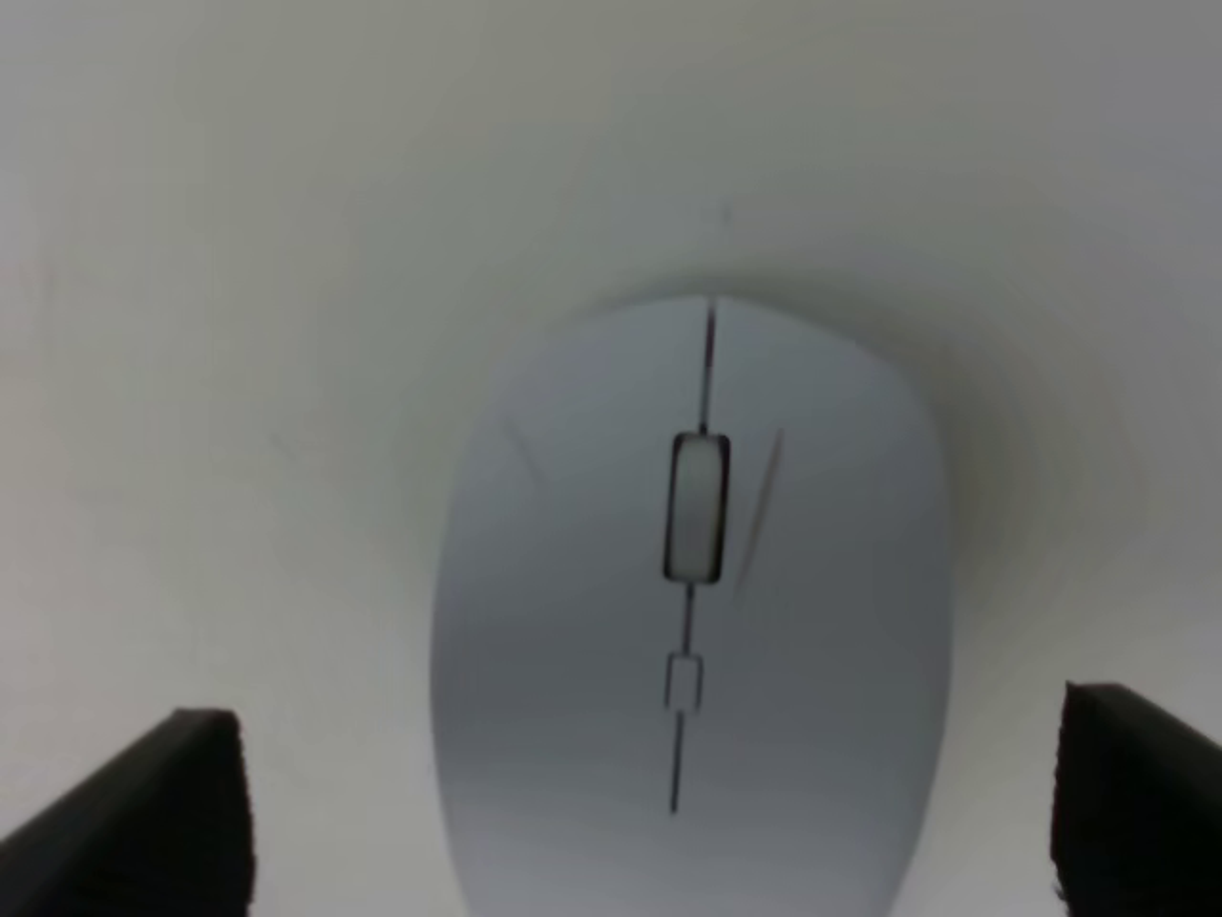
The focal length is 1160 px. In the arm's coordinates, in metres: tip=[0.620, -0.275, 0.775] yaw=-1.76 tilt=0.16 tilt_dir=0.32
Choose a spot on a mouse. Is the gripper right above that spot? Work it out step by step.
Mouse: at (690, 612)
Where the gripper would land: (642, 700)
Error right in the image ≈ 0.005 m
Error up in the image ≈ 0.010 m
Image right, in the arm's axes = (cos(yaw), sin(yaw)) = (cos(-1.76), sin(-1.76)) = (-0.188, -0.982)
Image up, in the arm's axes = (-sin(yaw), cos(yaw)) = (0.982, -0.188)
Move = error right · image right + error up · image up = 0.005 · (-0.188, -0.982) + 0.010 · (0.982, -0.188) = (0.009, -0.007) m
New position = tip + move = (0.620, -0.275) + (0.009, -0.007) = (0.629, -0.282) m
Distance to move = √(0.009² + (-0.007)²) = 0.011 m
Lined up (within 0.02 m)? 0.011 < 0.02, so yes
